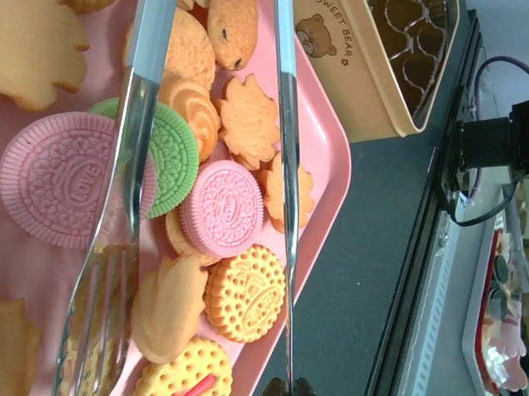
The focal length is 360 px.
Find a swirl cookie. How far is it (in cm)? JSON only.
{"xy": [244, 292], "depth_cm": 17.2}
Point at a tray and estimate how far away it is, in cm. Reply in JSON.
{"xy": [25, 268], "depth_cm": 11.3}
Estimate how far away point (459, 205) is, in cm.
49.4
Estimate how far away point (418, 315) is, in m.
0.37
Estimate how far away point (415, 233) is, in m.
0.37
